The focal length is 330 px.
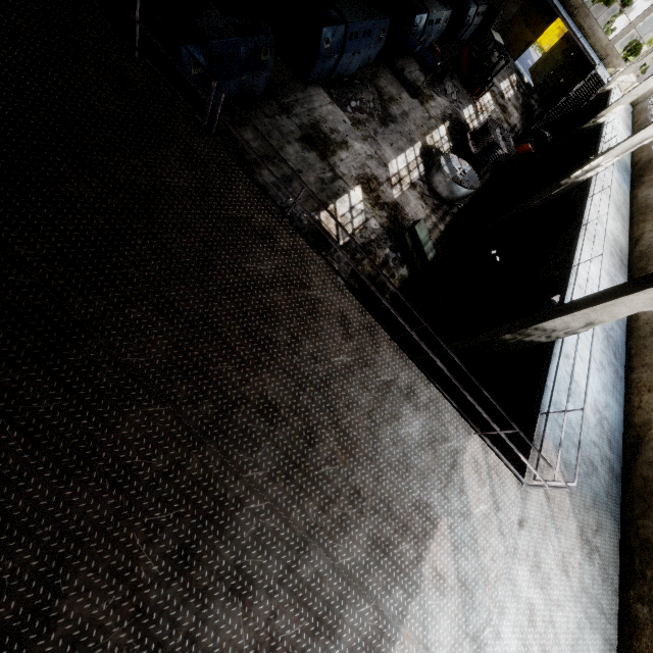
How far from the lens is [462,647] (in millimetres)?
3516

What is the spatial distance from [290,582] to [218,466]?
1200mm

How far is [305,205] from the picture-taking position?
10141mm

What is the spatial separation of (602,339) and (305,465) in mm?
8566

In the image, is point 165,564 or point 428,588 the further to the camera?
point 428,588

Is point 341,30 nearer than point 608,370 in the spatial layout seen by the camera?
No

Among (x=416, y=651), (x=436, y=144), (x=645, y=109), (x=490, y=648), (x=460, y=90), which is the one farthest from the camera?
(x=645, y=109)

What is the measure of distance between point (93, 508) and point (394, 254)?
10.7m

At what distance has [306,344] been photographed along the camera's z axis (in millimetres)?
3777

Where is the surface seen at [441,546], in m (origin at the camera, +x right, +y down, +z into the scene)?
(1.33, 2.56, 3.79)

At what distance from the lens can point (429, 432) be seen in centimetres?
427

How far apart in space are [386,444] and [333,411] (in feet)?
2.63

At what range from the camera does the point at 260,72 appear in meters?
9.70

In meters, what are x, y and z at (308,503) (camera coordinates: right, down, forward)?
(-0.17, 1.73, 3.20)

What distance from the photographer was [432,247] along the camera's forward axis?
39.1 feet

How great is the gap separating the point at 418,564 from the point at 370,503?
88 cm

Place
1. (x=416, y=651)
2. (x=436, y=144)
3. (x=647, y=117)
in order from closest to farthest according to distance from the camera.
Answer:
(x=416, y=651), (x=436, y=144), (x=647, y=117)

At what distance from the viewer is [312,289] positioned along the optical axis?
408 centimetres

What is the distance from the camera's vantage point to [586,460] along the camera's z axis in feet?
19.4

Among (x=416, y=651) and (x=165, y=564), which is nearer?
(x=165, y=564)

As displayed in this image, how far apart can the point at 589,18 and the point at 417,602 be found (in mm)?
38154

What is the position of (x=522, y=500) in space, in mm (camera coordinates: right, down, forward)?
(2850, 2525, 4738)

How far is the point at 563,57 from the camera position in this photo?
87.6ft
